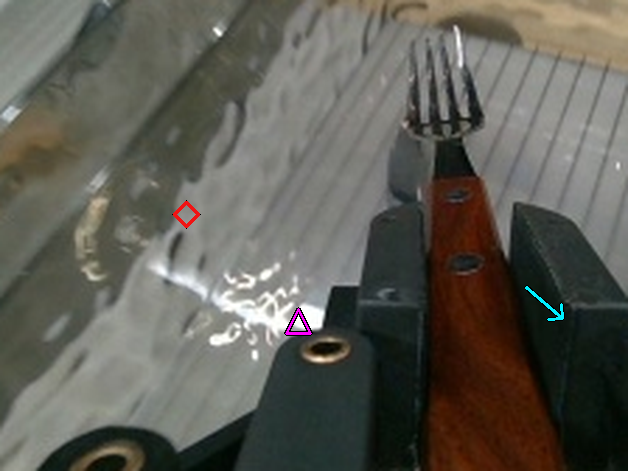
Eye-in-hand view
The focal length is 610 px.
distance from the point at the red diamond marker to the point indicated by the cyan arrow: 19 cm
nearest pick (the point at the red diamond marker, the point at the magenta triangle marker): The point at the magenta triangle marker
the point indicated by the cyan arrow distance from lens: 7 cm
